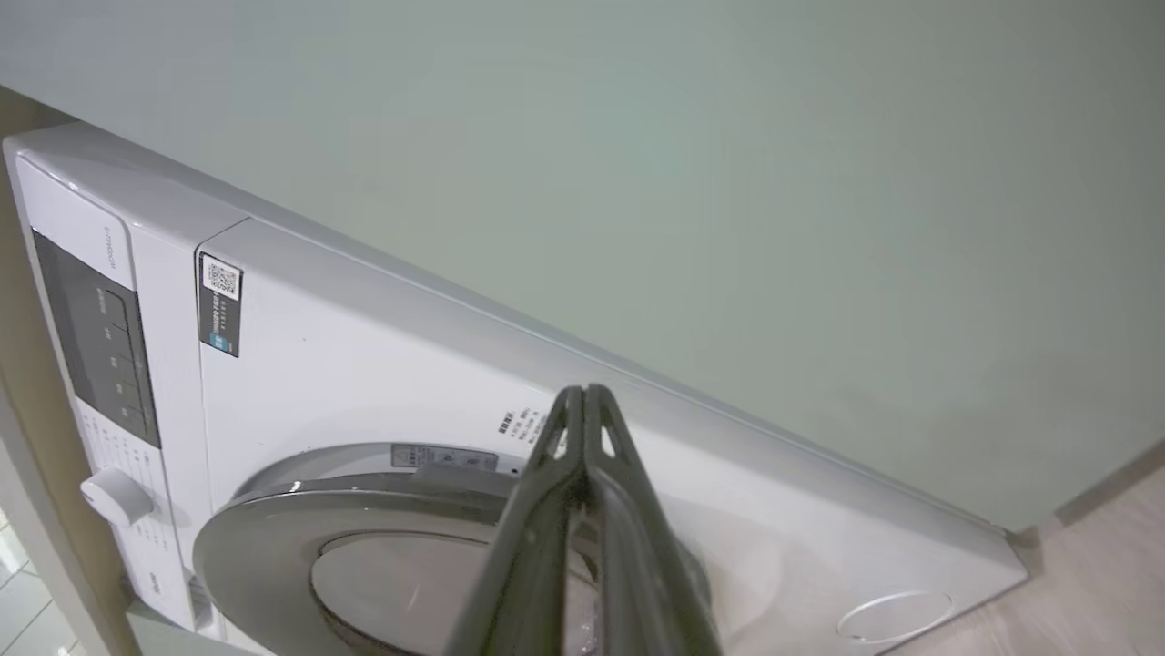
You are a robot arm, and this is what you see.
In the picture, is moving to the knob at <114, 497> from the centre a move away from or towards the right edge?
away from
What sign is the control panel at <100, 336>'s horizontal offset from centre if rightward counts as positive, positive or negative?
negative
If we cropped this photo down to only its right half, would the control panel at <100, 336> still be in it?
no
